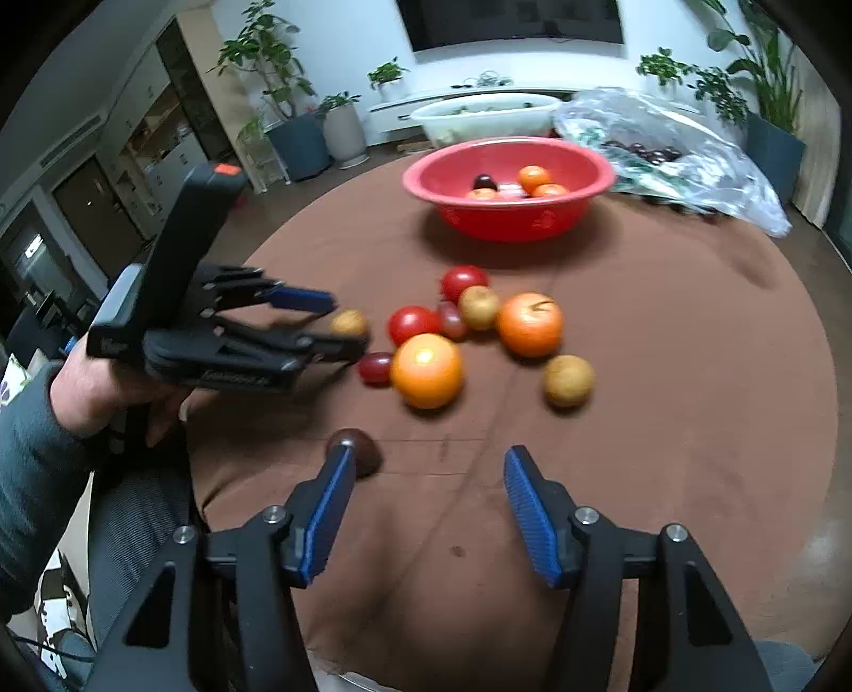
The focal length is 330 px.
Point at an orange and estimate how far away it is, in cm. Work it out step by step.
Position in the image: (427, 373)
Edge pixels: (427, 334), (427, 409)
Size in pixels = 409 − 334 = 75 px
Physical size ≈ 3.9 cm
Depth = focal length × physical size / size in pixels = 330 × 3.9 / 75 = 17.2 cm
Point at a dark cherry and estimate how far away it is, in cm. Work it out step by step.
Position in the image: (368, 455)
Edge pixels: (332, 435), (380, 467)
Size in pixels = √((380 − 332)² + (467 − 435)²) = 58 px
Physical size ≈ 3.0 cm
Depth = focal length × physical size / size in pixels = 330 × 3.0 / 58 = 17.1 cm
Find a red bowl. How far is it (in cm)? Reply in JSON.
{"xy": [442, 176], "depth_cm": 30.0}
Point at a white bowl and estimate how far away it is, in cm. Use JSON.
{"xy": [507, 116], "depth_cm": 30.5}
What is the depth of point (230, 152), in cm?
212.8
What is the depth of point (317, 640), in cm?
11.4
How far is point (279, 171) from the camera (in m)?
2.288
